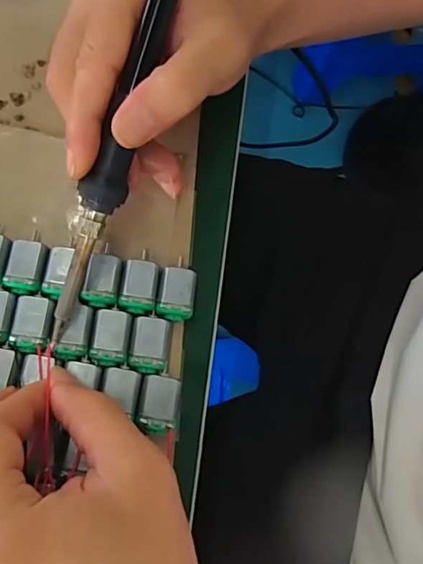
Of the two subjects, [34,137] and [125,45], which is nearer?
[125,45]

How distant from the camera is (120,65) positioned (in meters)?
0.193

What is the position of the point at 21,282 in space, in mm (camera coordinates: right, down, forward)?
(-95, -1, 228)

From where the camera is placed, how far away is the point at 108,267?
0.778 ft

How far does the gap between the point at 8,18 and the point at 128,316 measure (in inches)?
8.14

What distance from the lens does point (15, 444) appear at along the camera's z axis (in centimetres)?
16.4

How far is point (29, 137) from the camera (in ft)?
0.857

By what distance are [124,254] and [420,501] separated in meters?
0.244

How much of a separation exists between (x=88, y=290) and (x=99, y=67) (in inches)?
4.11

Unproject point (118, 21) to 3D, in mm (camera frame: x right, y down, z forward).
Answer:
(-40, -110, 188)

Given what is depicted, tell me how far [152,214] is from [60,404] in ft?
0.376

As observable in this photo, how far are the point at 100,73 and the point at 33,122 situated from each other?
9.4 centimetres

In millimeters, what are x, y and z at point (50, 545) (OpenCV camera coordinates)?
(-46, 74, 135)

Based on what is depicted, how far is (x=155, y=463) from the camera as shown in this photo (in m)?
0.172

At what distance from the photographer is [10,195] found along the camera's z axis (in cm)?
25.3

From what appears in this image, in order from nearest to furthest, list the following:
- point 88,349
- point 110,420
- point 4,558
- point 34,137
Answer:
point 4,558 < point 110,420 < point 88,349 < point 34,137

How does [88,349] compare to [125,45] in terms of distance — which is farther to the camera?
[88,349]

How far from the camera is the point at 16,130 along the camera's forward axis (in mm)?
260

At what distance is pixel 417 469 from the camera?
319mm

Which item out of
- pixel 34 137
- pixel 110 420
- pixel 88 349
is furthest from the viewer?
pixel 34 137

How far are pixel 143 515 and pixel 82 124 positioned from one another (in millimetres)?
150

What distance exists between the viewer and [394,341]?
34.6 centimetres
